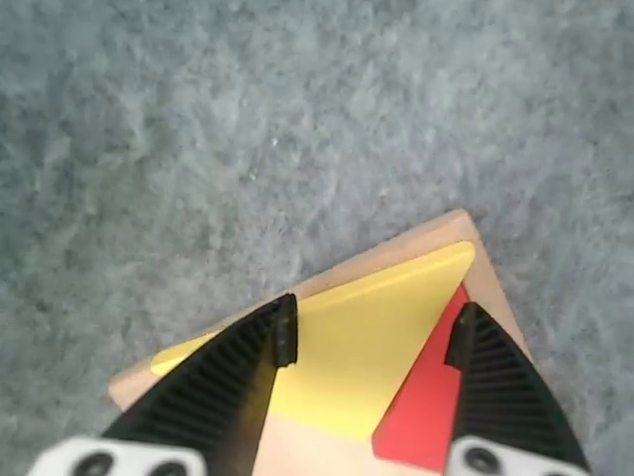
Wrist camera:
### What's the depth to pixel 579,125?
128 mm

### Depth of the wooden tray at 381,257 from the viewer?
131 mm

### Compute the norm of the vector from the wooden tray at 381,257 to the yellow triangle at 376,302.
14 mm

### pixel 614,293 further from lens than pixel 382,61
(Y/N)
Y

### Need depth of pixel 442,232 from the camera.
130 mm

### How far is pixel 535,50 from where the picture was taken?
122 mm

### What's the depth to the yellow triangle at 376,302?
125 mm

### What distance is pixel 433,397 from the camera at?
140 mm

